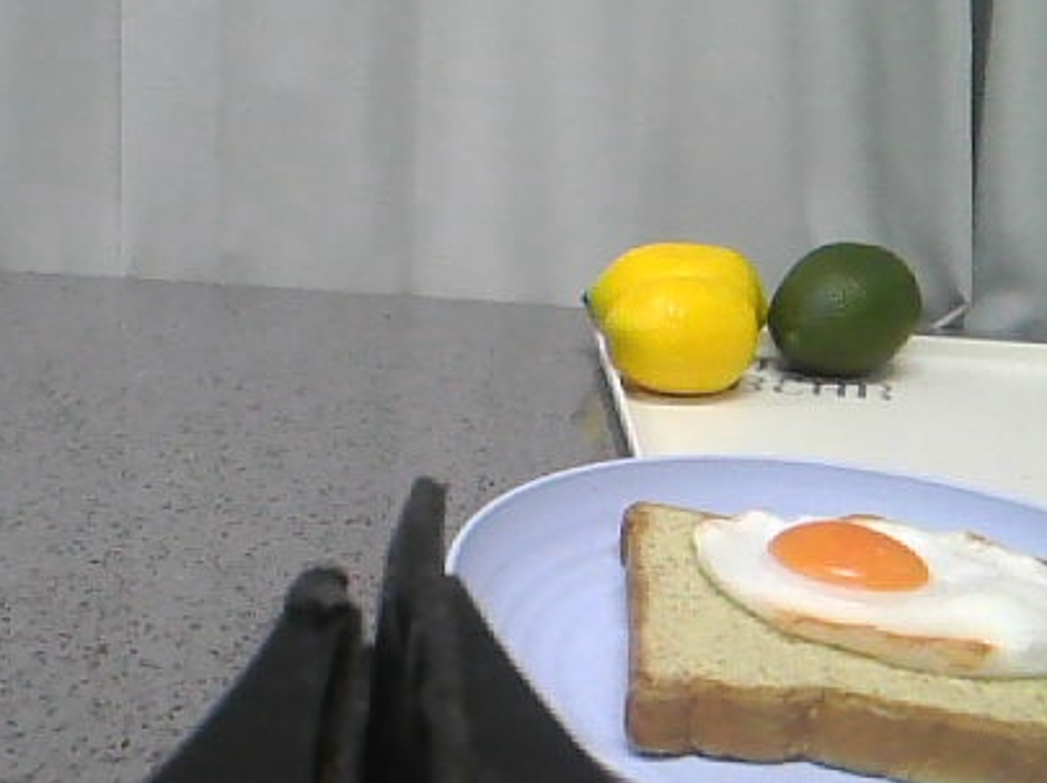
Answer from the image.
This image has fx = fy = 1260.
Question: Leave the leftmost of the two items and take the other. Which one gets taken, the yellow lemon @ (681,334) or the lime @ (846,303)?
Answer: the lime

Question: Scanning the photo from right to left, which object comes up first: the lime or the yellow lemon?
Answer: the lime

